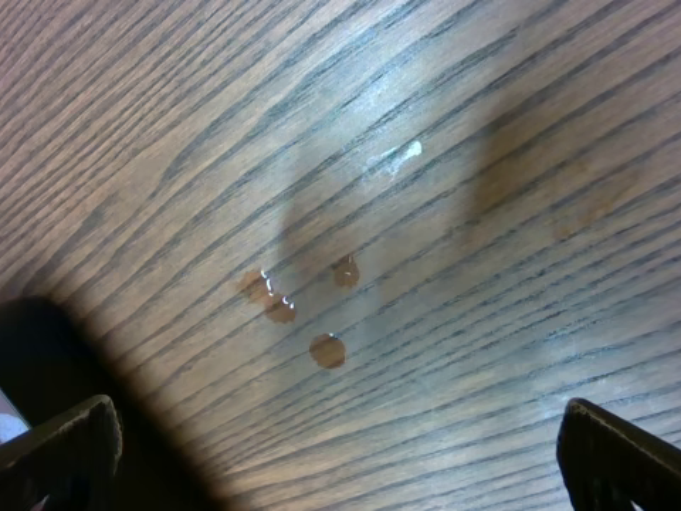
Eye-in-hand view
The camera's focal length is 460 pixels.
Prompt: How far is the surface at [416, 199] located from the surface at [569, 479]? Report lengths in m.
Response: I get 0.084 meters.

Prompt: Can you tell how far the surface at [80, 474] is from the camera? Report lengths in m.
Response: Somewhere near 0.082 meters.

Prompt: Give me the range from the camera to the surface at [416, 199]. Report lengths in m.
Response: The camera is 0.144 meters from the surface at [416, 199].

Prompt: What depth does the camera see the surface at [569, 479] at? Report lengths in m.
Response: Roughly 0.092 meters from the viewpoint.

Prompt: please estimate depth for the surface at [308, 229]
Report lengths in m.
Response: Roughly 0.155 meters.

